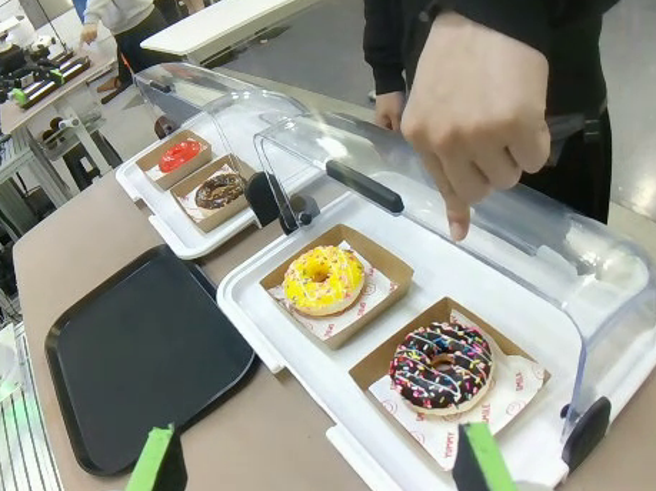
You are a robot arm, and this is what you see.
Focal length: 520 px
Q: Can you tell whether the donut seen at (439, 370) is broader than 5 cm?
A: Yes
